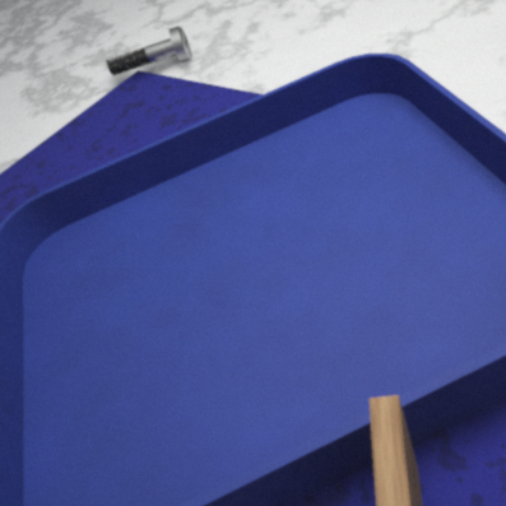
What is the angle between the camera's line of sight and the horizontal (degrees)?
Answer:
42
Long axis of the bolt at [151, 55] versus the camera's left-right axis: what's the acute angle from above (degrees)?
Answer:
5
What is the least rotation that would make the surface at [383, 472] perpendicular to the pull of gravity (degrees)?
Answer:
2
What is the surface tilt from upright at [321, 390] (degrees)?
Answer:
90
